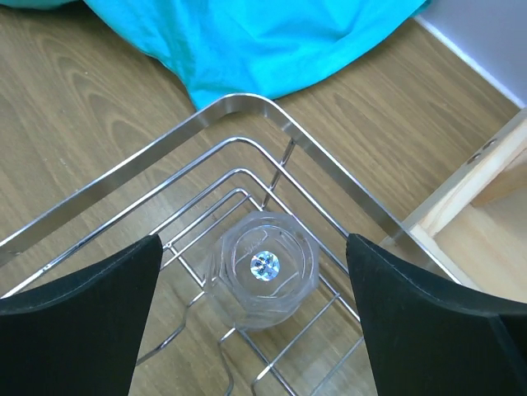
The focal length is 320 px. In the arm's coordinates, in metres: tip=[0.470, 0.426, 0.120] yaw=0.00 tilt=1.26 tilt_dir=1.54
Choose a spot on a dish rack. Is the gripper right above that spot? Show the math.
Dish rack: at (182, 241)
Spot straight below the gripper: (252, 242)
Offset right in the picture ~ -0.048 m
Offset up in the picture ~ 0.025 m
Picture right, in the arm's axes = (cos(yaw), sin(yaw)) = (cos(0.00), sin(0.00)) = (1.000, 0.000)
Picture up, in the arm's axes = (-sin(yaw), cos(yaw)) = (0.000, 1.000)
Move = offset right * picture right + offset up * picture up = -0.048 * (1.000, 0.000) + 0.025 * (0.000, 1.000) = (-0.048, 0.025) m
New position = tip + move = (0.470, 0.426) + (-0.048, 0.025) = (0.422, 0.451) m
Length of the move = sqrt((-0.048)**2 + 0.025**2) = 0.054 m
Lined up (within 0.02 m)? 0.054 >= 0.02, so no
